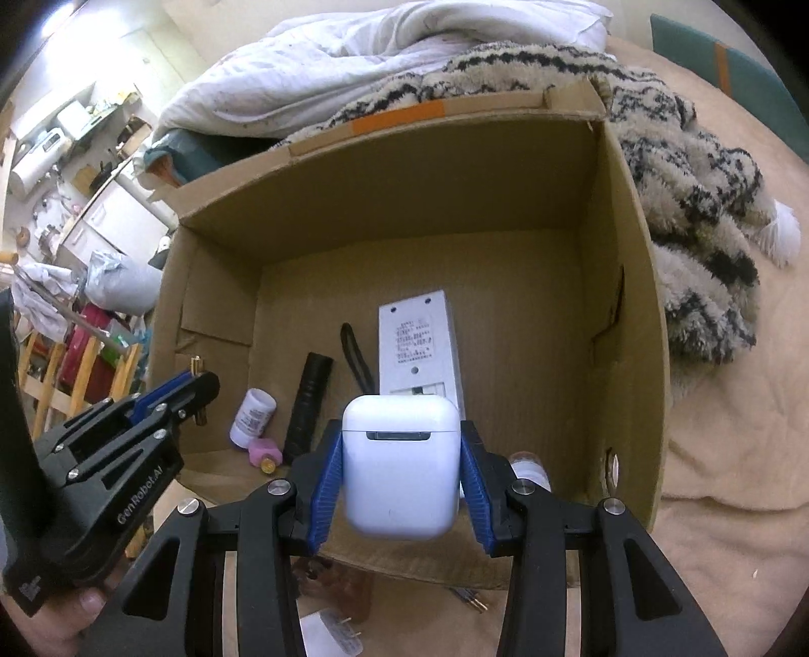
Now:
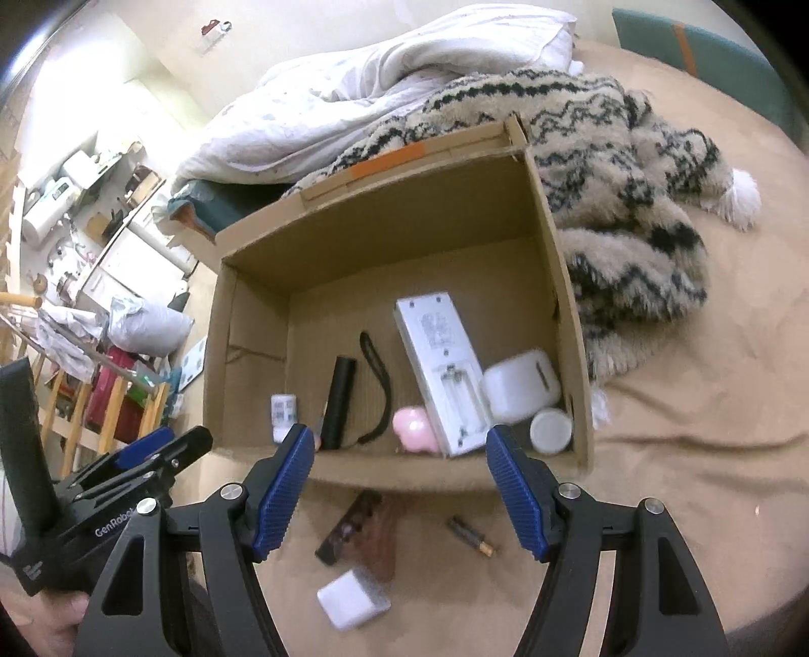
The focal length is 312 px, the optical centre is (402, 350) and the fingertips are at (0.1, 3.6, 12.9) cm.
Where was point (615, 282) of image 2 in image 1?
[674, 308]
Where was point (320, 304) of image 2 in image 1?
[299, 282]
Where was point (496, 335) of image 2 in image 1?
[510, 350]
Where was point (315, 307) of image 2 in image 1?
[291, 285]
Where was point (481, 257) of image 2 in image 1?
[506, 246]
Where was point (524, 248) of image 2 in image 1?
[561, 243]
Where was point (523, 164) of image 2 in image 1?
[600, 134]
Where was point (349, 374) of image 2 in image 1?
[320, 378]
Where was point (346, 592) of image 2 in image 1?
[313, 636]
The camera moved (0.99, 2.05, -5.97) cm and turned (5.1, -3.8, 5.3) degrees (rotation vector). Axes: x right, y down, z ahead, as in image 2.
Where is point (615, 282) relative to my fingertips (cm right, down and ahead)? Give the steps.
Same point in image 1: (674, 308)
Lens distortion: too large to triangulate
Estimated depth ≈ 17.4 cm
Right of the camera ≈ 14.6 cm
Down from the camera ≈ -4.6 cm
Offset = (right, down, depth) - fingertips = (14.6, -4.6, 17.4) - (0.1, 3.6, 12.9) = (14.5, -8.2, 4.5) cm
Is that point where the fingertips would close? no
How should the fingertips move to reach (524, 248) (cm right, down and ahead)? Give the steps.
Same point in image 1: (561, 243)
Lens distortion: too large to triangulate
Estimated depth ≈ 23.9 cm
Right of the camera ≈ 10.3 cm
Down from the camera ≈ -8.6 cm
Offset = (right, down, depth) - fingertips = (10.3, -8.6, 23.9) - (0.1, 3.6, 12.9) = (10.2, -12.2, 11.0) cm
Is that point where the fingertips would close? no
